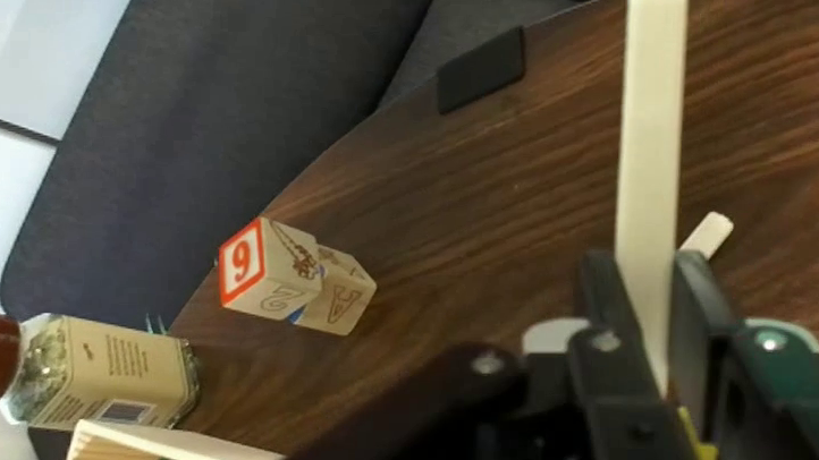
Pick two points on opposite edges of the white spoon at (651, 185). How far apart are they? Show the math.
True span ≈ 1.2 cm
Edges: (617, 184), (678, 187)
Span in the image = sqrt((678 - 617)^2 + (187 - 184)^2) = 61 px
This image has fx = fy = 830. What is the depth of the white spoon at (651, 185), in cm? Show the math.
Depth = focal length * true span / span in the image = 830 * 1.2 / 61 = 16.3 cm
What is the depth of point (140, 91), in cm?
136.7
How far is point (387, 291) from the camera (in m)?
0.376
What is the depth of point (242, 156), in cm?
136.7
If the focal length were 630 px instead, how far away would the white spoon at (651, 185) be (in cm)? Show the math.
Depth = focal length * true span / span in the image = 630 * 1.2 / 61 = 12.4 cm
